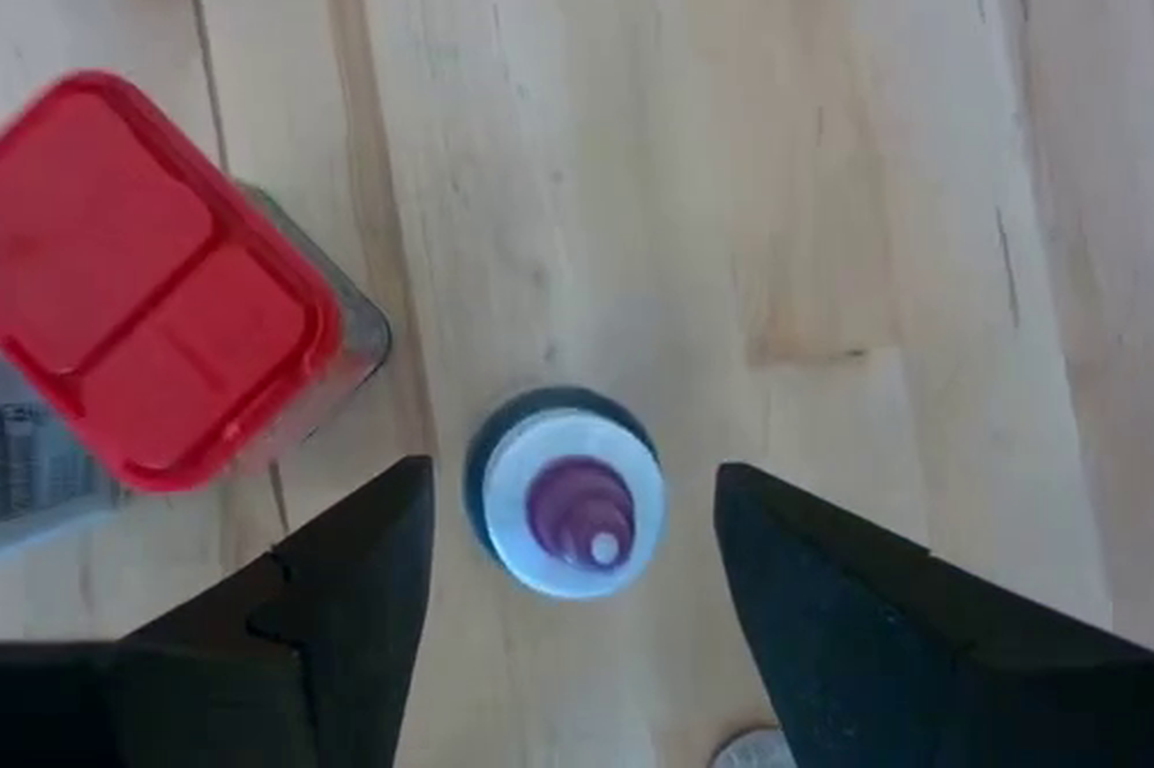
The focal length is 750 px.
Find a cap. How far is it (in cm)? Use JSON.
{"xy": [100, 250], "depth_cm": 12.2}
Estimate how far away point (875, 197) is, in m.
0.209
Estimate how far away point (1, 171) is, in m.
0.122
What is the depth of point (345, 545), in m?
0.076
